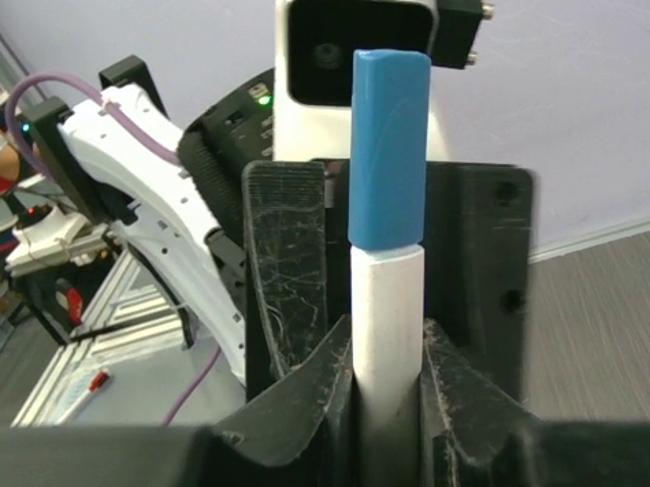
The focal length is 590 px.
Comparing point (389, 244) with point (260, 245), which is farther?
point (260, 245)

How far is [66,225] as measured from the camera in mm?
1454

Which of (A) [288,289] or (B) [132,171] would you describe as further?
(B) [132,171]

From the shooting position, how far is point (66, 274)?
1443 millimetres

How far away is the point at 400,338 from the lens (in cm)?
10.1

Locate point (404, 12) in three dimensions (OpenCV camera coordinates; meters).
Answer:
(0.022, -0.064, 0.164)

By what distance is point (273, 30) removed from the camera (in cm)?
71.3

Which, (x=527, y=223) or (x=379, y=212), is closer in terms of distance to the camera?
(x=379, y=212)

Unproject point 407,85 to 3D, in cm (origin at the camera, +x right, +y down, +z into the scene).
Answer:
(1.3, -2.5, 9.3)

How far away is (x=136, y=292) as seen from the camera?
3.800ft

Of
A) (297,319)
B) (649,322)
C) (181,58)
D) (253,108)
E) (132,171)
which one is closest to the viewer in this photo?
(297,319)

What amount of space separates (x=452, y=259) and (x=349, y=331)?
5.4 centimetres

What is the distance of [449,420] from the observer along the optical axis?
0.081 meters

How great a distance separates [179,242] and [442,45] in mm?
371

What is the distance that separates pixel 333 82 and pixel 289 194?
4.2 centimetres

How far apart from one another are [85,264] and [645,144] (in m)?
1.212

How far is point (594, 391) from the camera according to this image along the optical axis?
0.567m

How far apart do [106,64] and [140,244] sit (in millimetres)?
332

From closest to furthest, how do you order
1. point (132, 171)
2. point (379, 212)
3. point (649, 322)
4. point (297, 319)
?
1. point (379, 212)
2. point (297, 319)
3. point (132, 171)
4. point (649, 322)

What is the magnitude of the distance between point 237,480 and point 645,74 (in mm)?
791

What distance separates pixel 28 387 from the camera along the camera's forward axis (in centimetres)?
264.9

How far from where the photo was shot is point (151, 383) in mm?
897

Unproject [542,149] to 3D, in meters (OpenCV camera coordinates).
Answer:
(0.289, -0.125, 0.759)
